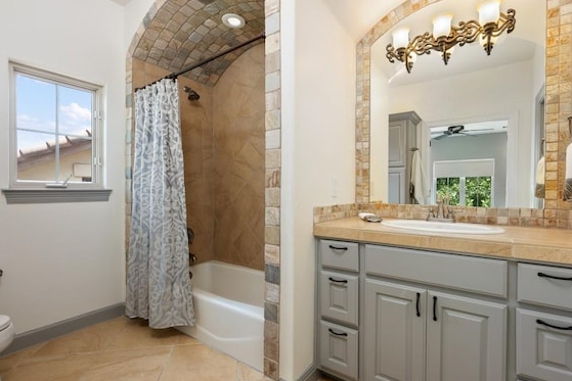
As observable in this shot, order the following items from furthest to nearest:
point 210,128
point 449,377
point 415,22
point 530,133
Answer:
point 210,128 → point 415,22 → point 530,133 → point 449,377

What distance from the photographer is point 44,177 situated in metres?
2.16

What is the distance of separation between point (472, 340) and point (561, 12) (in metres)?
1.79

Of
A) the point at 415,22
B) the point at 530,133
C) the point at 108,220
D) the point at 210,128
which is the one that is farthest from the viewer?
the point at 210,128

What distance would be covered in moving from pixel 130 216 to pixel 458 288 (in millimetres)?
2480

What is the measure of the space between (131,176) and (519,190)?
2866mm

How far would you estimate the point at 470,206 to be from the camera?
176cm

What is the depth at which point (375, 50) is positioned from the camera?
2101mm

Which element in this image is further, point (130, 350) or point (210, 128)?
point (210, 128)

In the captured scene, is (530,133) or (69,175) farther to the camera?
(69,175)

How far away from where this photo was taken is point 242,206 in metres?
2.92

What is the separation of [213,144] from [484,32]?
8.28 feet

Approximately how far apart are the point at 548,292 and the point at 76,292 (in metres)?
2.96

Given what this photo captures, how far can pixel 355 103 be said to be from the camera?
2.15 metres

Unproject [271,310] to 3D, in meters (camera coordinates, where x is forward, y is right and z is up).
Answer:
(1.56, -0.08, -0.66)

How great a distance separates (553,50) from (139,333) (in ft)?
10.9

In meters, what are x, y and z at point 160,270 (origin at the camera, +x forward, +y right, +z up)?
(2.12, -0.93, -0.59)

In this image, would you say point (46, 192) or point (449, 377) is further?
point (46, 192)

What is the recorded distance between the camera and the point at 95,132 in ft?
7.99

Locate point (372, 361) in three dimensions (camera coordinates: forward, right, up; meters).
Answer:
(1.48, 0.46, -0.90)

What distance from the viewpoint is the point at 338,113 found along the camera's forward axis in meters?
1.92

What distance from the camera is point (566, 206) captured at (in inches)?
58.6

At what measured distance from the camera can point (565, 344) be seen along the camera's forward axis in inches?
40.8
